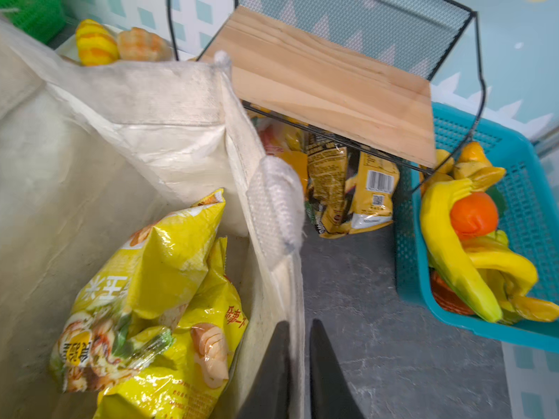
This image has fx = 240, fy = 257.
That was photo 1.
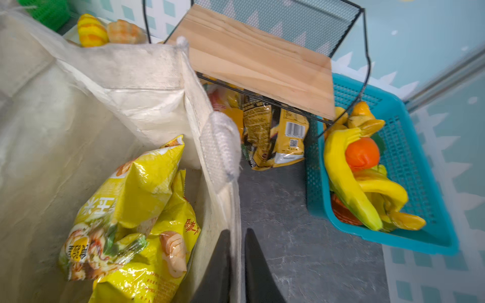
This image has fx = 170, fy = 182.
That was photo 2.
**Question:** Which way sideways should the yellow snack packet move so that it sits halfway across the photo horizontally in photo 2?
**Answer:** Right

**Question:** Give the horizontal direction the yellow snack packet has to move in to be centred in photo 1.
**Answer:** Right

